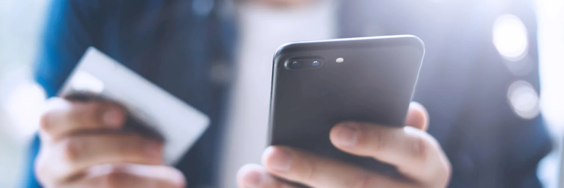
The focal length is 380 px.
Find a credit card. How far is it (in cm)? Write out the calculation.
Location: (139, 101)
Opposite edges: (78, 62), (198, 138)
Span in pixels = sqrt((198 - 78)**2 + (138 - 62)**2) = 142 px
Real span ~ 9.0 cm
Depth = focal length * real span / span in pixels = 380 * 9.0 / 142 = 24.1 cm
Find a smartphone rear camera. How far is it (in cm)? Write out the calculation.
Location: (304, 64)
Opposite edges: (286, 65), (323, 62)
Span in pixels = sqrt((323 - 286)**2 + (65 - 62)**2) = 37 px
Real span ~ 1.7 cm
Depth = focal length * real span / span in pixels = 380 * 1.7 / 37 = 17.5 cm
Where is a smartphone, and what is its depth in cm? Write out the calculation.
Location: (342, 90)
Opposite edges: (269, 120), (422, 60)
Span in pixels = sqrt((422 - 269)**2 + (120 - 60)**2) = 164 px
Real span ~ 8.5 cm
Depth = focal length * real span / span in pixels = 380 * 8.5 / 164 = 19.7 cm
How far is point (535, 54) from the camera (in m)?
0.362
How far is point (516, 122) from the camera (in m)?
0.363
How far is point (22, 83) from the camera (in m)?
0.332
